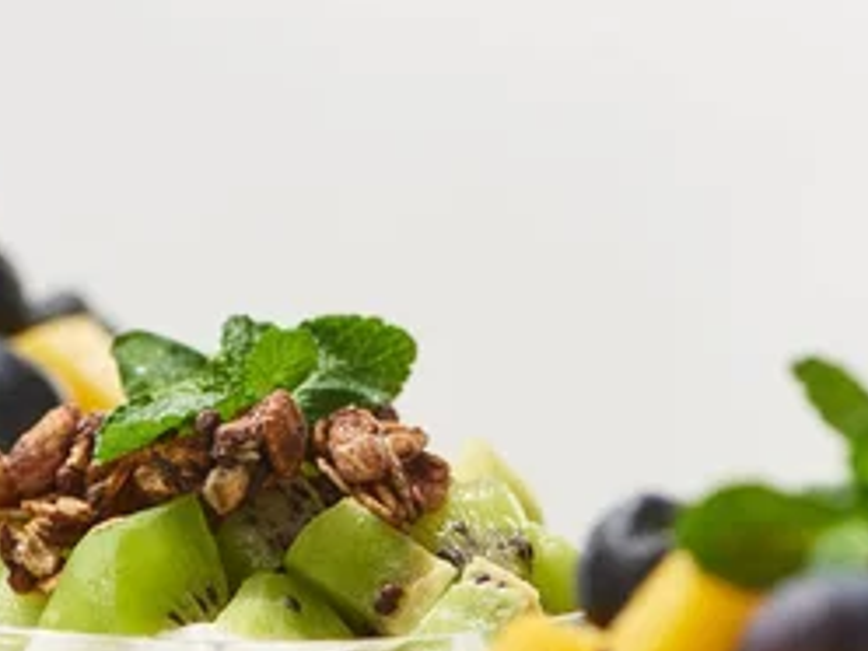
Let me know the depth of the blueberry @ (845, 642). Measure in inches. No need to be exact.
Answer: 16 in
Give the depth of the surface at (33, 512) relative to the camera. Measure in inches. No need to be exact.
Answer: 21 in
distance from the diced kiwi @ (141, 575) to the blueberry @ (845, 642)? Measure in inches. No need to be exact.
Answer: 5 in
How far is the diced kiwi @ (141, 575) from me, looking through this camera? Measure in inches. No need to be exact.
Answer: 20 in
So how far away from us is the surface at (236, 540) in this picture? Measure in inches. No need to be exact.
Answer: 20 in
How far is the surface at (204, 537) from me, looking through this camera? Measure in inches. No need to be exact.
Answer: 20 in
From this vantage point, how far off is the surface at (194, 474)? Measure in inches. No need to be exact.
Answer: 20 in
